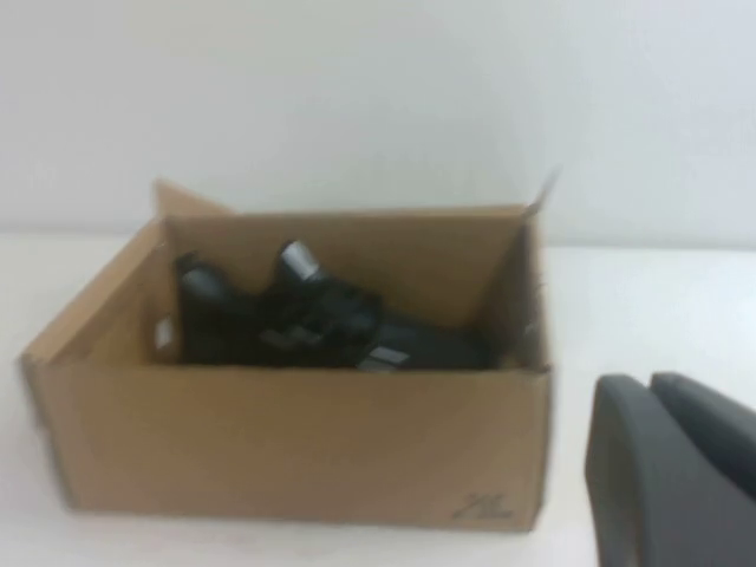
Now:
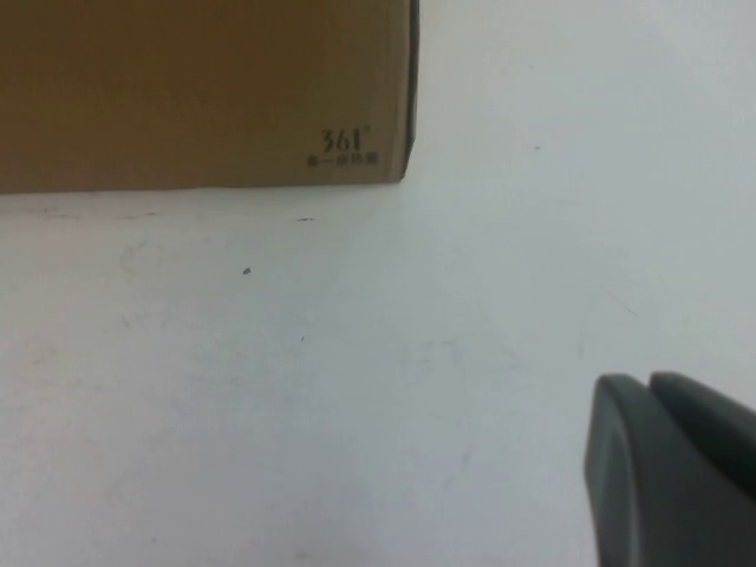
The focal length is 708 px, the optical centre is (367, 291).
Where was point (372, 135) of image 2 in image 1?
[509, 500]
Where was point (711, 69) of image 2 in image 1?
out of view
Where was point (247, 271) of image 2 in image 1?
out of view
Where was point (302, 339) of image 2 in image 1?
out of view
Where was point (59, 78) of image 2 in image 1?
[268, 449]
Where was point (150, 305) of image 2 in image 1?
out of view
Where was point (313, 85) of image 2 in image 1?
[462, 466]
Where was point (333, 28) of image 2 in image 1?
[482, 433]
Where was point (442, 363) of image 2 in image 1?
out of view
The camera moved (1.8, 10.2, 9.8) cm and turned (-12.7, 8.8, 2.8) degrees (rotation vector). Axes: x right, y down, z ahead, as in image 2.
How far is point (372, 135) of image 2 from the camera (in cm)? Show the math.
In image 1: (509, 500)
Lens distortion: small
Without the rotation = (509, 500) rotated by (12.7, -8.8, -2.8) degrees = (401, 331)
Shift in y = 331 − 135 = 196 px
Pixels from centre = 331 − 291 = 40 px
Depth = (focal length × move down − pixels from centre × move ahead) ÷ shift = (708 × 10.2 − 40 × 9.8) ÷ 196 = (7221.6 − 392) ÷ 196 = 6829.6 ÷ 196 = 34.8 cm
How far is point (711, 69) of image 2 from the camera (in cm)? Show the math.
In image 1: out of view, so can't triangulate
Depth by eye ≈ 49.0 cm
